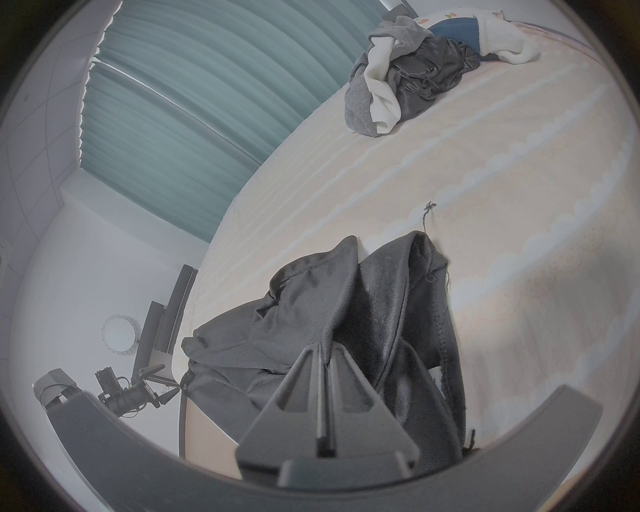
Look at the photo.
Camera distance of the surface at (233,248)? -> 54.1 cm
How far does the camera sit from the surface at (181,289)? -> 192.5 cm
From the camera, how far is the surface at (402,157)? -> 18.0 cm
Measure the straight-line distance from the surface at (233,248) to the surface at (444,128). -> 60.2 cm
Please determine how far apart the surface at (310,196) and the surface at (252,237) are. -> 21.2 cm
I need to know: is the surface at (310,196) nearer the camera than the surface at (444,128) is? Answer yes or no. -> no
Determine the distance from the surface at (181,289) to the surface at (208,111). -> 210.7 cm
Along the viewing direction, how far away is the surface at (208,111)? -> 105.4 cm
